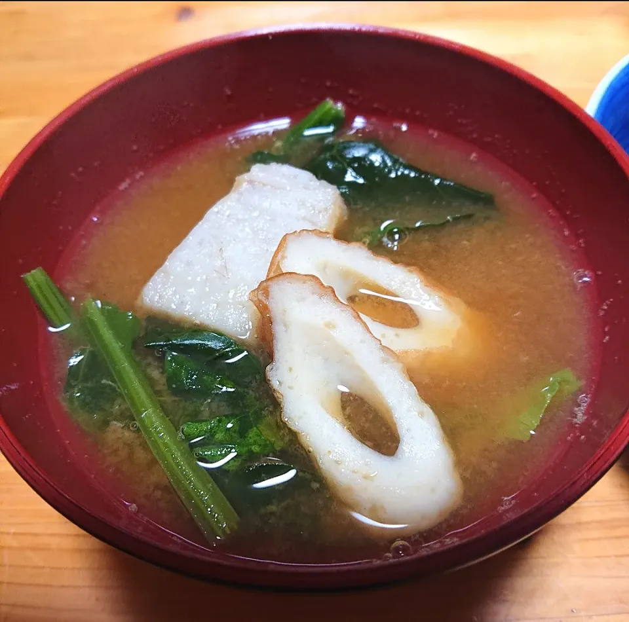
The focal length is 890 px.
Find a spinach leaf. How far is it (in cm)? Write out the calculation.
Position in the image: (384, 176)
Opposite edges: (310, 160), (493, 201)
Size in the image = √((493 − 310)² + (201 − 160)²) = 188 px
Actual size ≈ 3.7 cm
Distance from the camera = focal length × actual size / size in the image = 890 × 3.7 / 188 = 17.5 cm
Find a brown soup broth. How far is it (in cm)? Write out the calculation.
Position in the image: (455, 388)
Opposite edges: (65, 290), (588, 349)
Size in the image = √((588 − 65)² + (349 − 290)²) = 526 px
Actual size ≈ 9.4 cm
Distance from the camera = focal length × actual size / size in the image = 890 × 9.4 / 526 = 15.9 cm
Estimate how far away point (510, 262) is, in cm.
16.4
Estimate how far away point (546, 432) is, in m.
0.144
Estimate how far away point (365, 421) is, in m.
0.144
